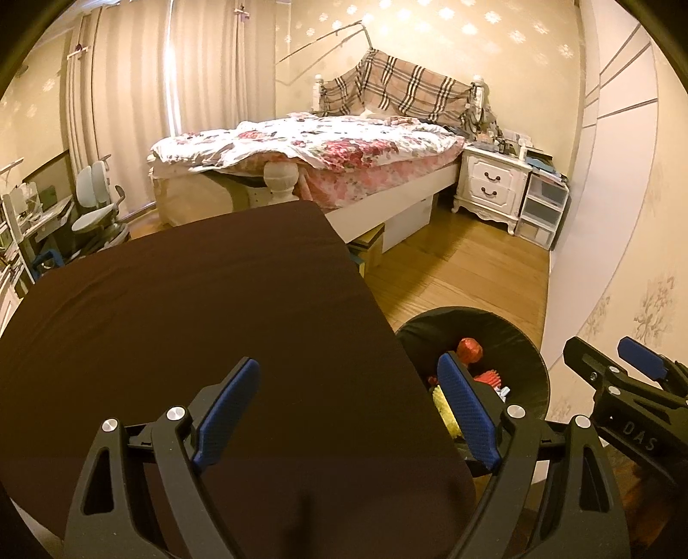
- The spot at pixel (361, 242) — depth? I need it in millimeters.
- Close to 1088 mm.
- Seen from the camera, which is farther off, the spot at pixel (207, 242) or the spot at pixel (523, 309)?
- It would be the spot at pixel (523, 309).
- Depth of the spot at pixel (232, 80) from the viewer? I need it in millimeters.
- The camera is 2016 mm from the spot at pixel (232, 80).
- Depth order question: does the bin at (522, 365) come after the spot at pixel (154, 273) going away from the camera? Reply YES or NO.
- YES.
- Is the spot at pixel (183, 133) farther from the camera than the spot at pixel (246, 366)? Reply YES or NO.
- YES.
